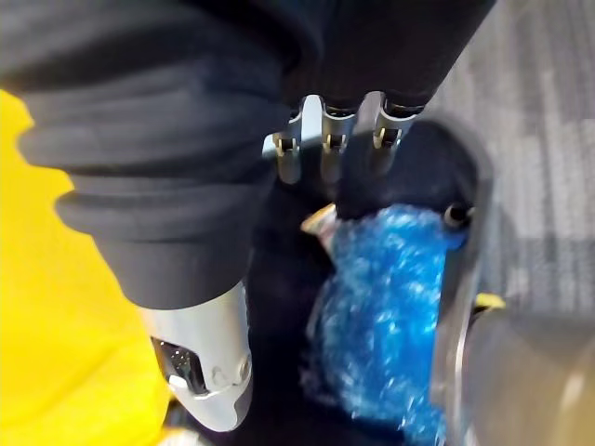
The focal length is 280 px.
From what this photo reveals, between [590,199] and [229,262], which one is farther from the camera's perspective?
[590,199]

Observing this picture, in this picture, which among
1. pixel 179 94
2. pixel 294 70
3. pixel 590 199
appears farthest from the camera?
pixel 590 199

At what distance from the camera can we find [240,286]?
0.236 ft

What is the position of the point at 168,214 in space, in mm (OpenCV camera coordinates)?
(-24, -4, 54)

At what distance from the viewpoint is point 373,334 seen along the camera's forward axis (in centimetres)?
33.2

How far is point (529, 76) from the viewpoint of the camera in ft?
1.85

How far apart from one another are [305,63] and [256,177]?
3.2 cm

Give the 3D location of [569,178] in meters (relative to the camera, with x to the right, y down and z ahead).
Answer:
(0.483, -0.094, 0.478)

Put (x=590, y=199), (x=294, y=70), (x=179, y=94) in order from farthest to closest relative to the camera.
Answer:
(x=590, y=199)
(x=294, y=70)
(x=179, y=94)

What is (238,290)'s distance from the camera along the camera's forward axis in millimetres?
71

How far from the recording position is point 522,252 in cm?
48.2

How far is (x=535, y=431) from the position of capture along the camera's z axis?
0.511ft

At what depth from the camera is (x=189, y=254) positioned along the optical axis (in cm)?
6.0

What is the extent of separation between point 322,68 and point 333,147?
0.09 metres

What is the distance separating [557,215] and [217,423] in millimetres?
622

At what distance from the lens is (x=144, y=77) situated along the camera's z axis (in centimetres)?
4.4

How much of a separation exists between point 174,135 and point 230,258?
0.03 m

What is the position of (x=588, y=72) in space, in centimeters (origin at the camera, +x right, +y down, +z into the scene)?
(56.0, -30.3, 50.6)

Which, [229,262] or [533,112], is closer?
[229,262]

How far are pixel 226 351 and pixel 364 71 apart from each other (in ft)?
0.30

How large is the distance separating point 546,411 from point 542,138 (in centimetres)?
56.4

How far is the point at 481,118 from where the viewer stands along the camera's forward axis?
58.8 cm

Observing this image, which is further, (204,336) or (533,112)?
(533,112)
